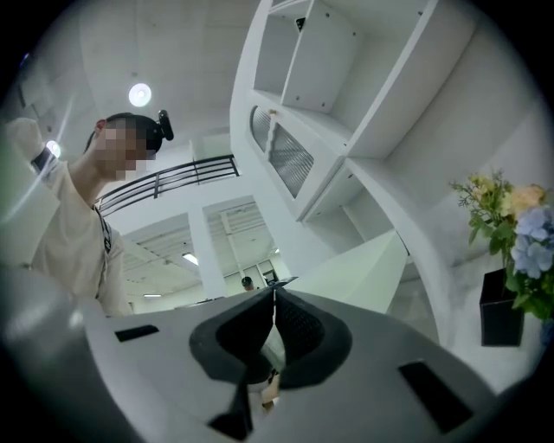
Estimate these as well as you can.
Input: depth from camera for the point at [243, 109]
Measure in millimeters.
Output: About 1258 millimeters
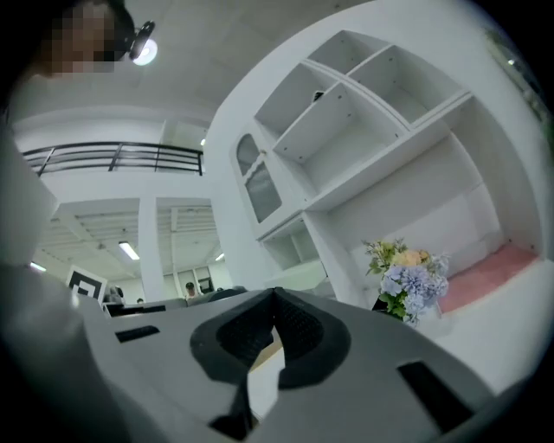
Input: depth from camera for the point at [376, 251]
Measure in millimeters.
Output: About 360 millimeters
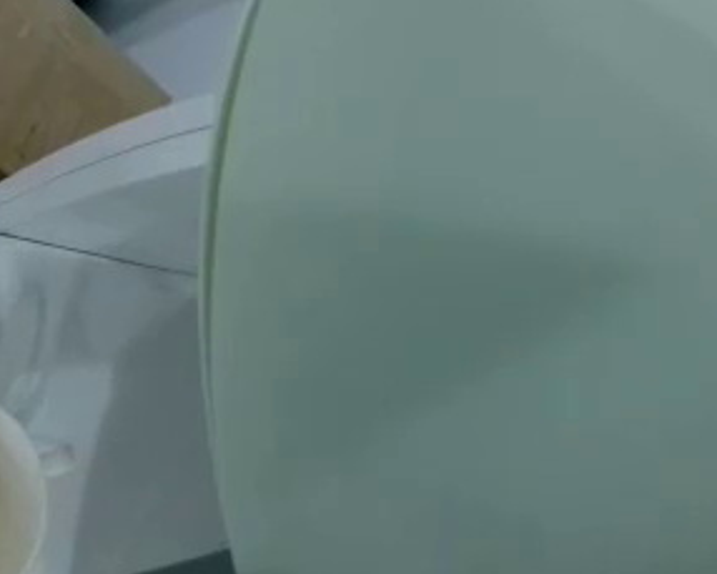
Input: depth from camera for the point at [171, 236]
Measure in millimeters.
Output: About 236 millimeters
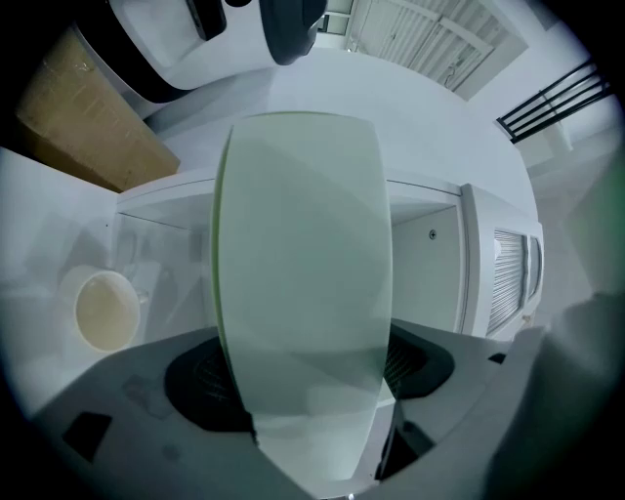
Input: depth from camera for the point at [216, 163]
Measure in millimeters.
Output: About 338 millimeters
